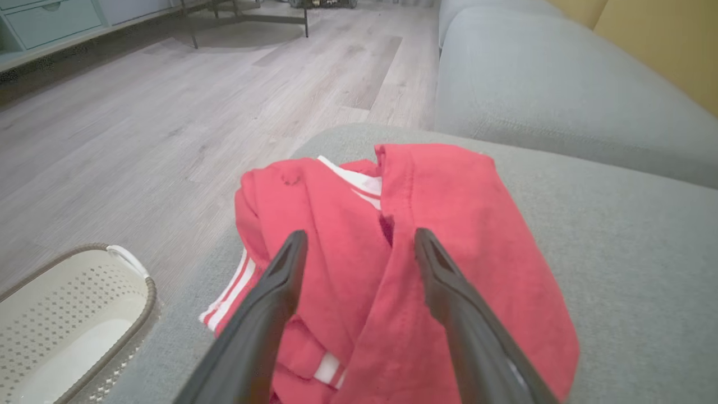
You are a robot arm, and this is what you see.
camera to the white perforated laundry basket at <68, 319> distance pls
around 49.9 cm
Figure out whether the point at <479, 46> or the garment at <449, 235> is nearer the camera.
the garment at <449, 235>
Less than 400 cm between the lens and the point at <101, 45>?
yes
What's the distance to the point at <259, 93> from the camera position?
around 124.1 cm
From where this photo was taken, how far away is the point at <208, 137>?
around 98.2 cm
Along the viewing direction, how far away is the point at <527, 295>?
around 13.8 cm
